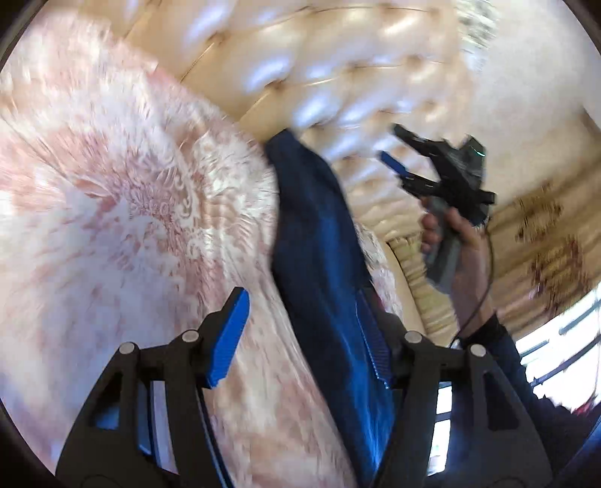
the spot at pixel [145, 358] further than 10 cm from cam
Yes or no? No
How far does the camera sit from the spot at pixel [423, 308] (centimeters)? 87.2 cm
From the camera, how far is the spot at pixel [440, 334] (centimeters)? 80.1 cm
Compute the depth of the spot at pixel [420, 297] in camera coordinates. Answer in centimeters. 88.8 cm
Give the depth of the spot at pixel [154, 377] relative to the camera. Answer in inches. 2.5 in
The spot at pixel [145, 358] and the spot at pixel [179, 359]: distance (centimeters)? 1.8 cm
